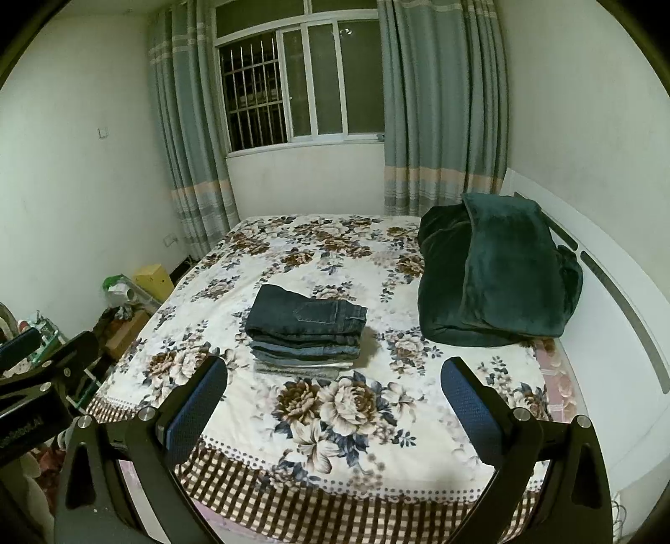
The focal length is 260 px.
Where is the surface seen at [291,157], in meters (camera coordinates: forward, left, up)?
(1.890, 0.383, 0.995)

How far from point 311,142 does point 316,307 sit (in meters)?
1.56

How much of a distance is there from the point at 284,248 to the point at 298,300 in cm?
77.5

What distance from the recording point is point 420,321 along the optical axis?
3.196ft

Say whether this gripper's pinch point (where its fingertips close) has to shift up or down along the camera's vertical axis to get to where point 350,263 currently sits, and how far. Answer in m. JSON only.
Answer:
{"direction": "up", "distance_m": 0.121}

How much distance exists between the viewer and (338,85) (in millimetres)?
1587

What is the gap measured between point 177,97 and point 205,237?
1442 mm

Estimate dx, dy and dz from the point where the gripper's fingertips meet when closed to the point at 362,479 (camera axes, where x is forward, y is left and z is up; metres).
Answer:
(0.401, -0.065, -0.500)

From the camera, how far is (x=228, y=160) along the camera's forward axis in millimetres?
1971

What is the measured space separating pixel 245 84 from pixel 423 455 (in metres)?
2.77

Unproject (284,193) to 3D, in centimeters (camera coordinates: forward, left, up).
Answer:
(207.0, 46.0, 73.4)

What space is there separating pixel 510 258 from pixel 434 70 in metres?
1.43

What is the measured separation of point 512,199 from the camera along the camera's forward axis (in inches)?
40.08

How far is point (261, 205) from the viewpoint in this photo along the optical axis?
2.17m

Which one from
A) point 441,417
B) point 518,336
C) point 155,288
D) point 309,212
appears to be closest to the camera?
point 441,417

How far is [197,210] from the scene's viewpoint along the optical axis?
2138 millimetres

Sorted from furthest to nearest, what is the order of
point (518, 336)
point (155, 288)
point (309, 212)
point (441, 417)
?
1. point (309, 212)
2. point (155, 288)
3. point (518, 336)
4. point (441, 417)

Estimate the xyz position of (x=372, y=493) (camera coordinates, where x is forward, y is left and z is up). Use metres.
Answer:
(0.495, -0.089, -0.562)

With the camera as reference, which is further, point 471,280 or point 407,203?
point 407,203

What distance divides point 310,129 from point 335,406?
6.644ft

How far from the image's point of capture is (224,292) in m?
1.22

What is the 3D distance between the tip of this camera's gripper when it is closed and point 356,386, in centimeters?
73.9

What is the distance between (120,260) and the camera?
1.55m

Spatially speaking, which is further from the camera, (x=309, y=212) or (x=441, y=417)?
(x=309, y=212)

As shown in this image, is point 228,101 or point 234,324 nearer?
point 234,324

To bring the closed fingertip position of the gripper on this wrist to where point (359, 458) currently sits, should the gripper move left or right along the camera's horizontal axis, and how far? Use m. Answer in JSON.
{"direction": "right", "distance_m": 0.058}

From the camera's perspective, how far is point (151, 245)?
190.2 centimetres
